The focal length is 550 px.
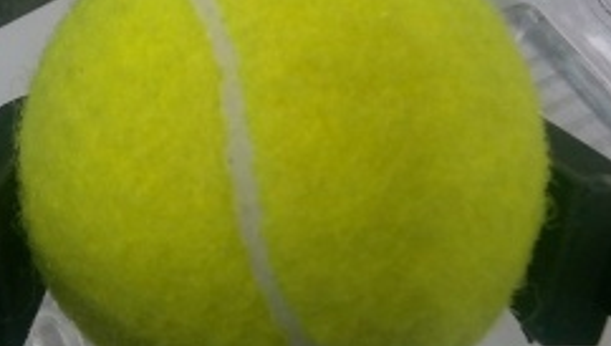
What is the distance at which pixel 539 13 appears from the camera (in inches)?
9.60

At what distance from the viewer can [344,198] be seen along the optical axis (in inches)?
2.28

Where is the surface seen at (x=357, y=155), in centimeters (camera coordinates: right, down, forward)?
(0.5, -0.2, 5.8)

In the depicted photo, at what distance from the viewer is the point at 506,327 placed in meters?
0.201

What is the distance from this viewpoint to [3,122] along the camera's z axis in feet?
0.278

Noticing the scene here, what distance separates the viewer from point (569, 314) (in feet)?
0.283

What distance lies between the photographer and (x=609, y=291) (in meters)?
0.084

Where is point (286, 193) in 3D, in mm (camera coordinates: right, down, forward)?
(-2, 2, 56)

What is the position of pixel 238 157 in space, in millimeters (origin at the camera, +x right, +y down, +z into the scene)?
(-7, -2, 55)

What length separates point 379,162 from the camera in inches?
2.31

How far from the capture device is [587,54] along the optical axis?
23.5 cm

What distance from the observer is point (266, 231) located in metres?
0.057
